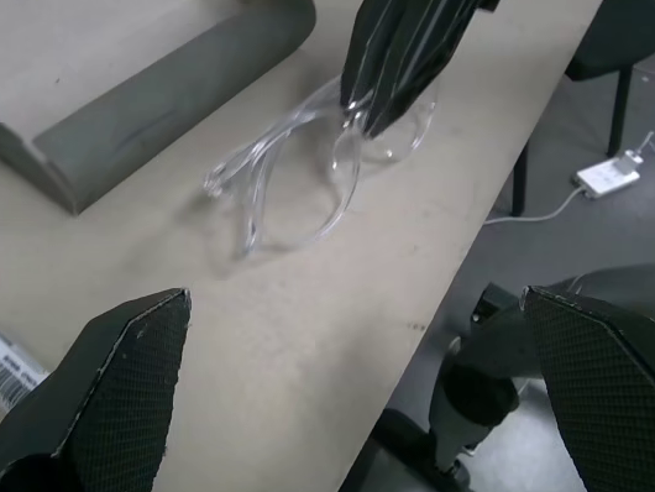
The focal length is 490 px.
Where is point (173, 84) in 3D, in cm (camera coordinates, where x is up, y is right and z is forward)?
(6.3, -6.0, 19.0)

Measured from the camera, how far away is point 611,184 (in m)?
1.342

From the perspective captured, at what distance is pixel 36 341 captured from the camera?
145mm

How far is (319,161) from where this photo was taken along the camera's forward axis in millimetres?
208

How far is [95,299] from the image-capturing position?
0.511 ft

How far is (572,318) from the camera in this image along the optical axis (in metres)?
0.084

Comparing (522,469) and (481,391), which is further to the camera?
(522,469)

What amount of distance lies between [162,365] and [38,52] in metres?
0.217

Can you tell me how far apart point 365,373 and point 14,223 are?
13.5 centimetres

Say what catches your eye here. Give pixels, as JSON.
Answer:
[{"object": "glasses", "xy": [315, 174]}]

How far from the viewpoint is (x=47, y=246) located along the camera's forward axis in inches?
6.55

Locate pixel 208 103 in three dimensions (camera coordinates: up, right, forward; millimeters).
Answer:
(61, -51, 209)

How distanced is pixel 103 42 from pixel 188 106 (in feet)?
0.295

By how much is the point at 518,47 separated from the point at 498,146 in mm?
95

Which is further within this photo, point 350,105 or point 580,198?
point 580,198

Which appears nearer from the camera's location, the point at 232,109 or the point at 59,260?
the point at 59,260

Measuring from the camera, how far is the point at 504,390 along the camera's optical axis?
1.812 ft

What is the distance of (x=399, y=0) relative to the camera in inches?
6.60
